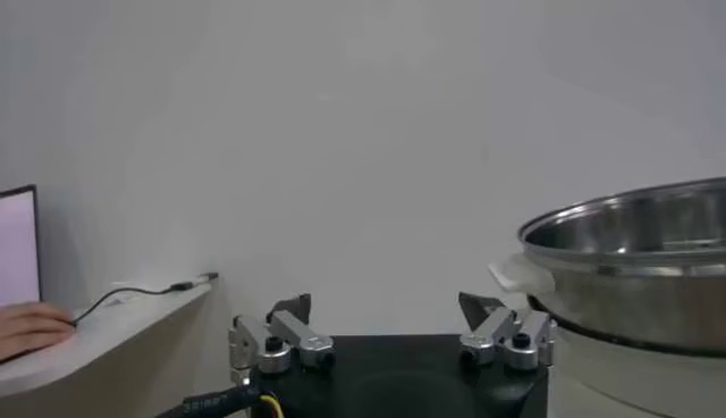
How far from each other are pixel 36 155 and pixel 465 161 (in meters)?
0.829

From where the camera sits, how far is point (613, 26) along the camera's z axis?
0.615 metres

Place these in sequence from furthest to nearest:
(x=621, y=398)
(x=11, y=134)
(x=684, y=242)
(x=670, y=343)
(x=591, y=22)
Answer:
(x=11, y=134) > (x=591, y=22) > (x=684, y=242) > (x=621, y=398) > (x=670, y=343)

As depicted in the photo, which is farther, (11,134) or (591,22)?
(11,134)

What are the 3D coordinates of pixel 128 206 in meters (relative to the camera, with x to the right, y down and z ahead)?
(-0.459, -0.017, 0.727)

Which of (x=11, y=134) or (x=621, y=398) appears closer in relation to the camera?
(x=621, y=398)

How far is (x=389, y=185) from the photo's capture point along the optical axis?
67.9 centimetres

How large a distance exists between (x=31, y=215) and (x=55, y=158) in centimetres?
11.7

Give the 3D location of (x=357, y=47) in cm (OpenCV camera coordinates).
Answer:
(-0.9, -29.6, 65.9)

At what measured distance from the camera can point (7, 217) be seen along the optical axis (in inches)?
28.04

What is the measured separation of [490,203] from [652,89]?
0.323m

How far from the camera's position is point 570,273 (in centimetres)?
30.7

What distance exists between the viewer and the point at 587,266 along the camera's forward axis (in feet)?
0.955

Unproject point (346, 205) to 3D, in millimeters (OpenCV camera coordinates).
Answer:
(-31, -18, 690)

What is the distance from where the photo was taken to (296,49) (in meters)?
0.669

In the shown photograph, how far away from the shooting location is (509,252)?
0.672 m

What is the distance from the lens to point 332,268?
0.705 m

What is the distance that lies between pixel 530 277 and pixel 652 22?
1.839 feet

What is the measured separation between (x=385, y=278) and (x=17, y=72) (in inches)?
31.84

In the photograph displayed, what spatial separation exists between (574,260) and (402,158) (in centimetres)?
40.8

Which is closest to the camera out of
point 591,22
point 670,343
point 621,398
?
point 670,343

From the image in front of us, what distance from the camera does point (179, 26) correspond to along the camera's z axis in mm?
682

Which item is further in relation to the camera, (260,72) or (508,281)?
(260,72)
